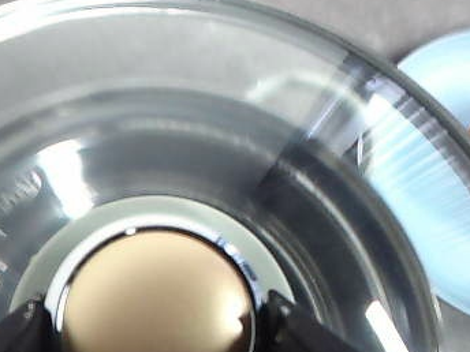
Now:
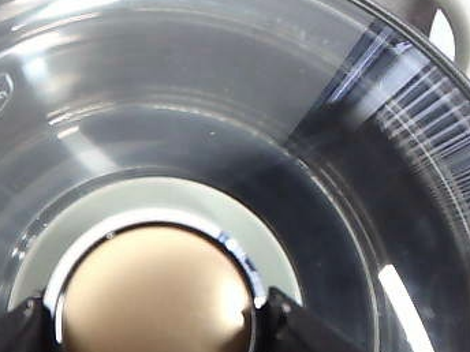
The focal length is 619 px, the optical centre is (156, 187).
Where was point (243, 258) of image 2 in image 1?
moved
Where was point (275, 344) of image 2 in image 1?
on the gripper
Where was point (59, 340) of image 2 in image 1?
moved
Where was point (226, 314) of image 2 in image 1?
moved
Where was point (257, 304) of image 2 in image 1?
moved
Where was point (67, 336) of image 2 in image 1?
moved
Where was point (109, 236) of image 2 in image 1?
moved
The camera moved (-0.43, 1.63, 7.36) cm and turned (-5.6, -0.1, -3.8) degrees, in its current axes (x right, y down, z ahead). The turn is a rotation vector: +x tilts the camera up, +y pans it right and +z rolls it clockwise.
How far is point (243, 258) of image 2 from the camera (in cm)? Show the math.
Match in image 1: it moved, so can't triangulate
Depth: about 11.9 cm
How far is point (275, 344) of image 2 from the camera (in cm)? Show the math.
Match in image 1: it moves with the camera, so can't triangulate
Depth: about 11.8 cm
